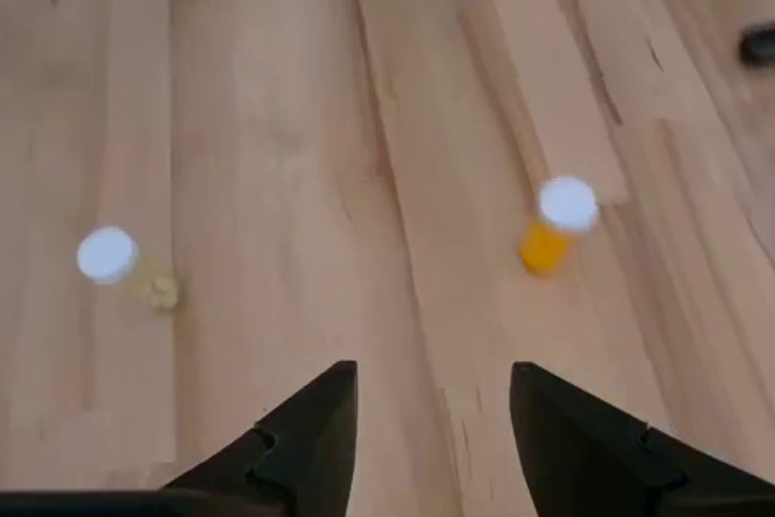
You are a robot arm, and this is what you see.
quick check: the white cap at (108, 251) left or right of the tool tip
left
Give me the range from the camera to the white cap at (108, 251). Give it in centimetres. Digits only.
23.8
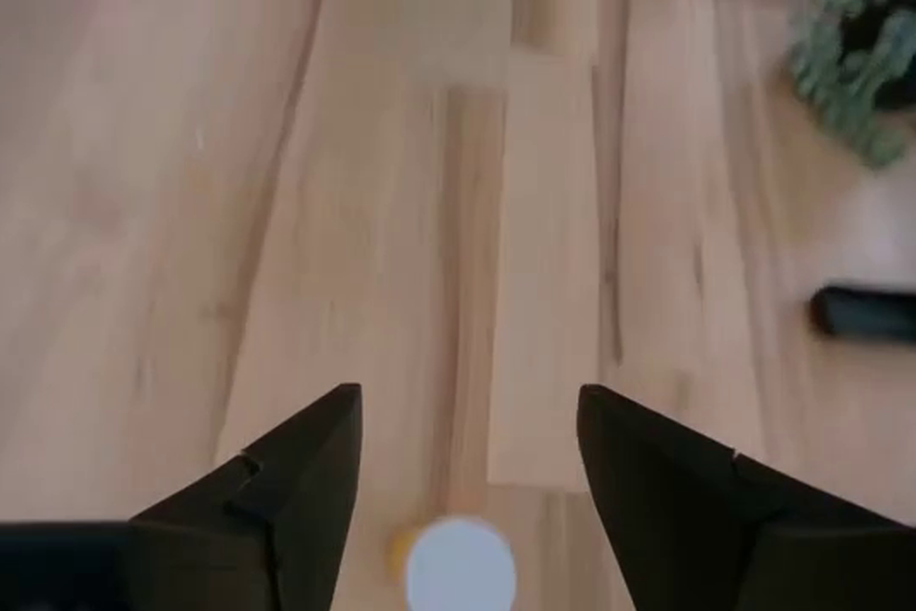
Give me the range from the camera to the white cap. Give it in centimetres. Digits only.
12.7
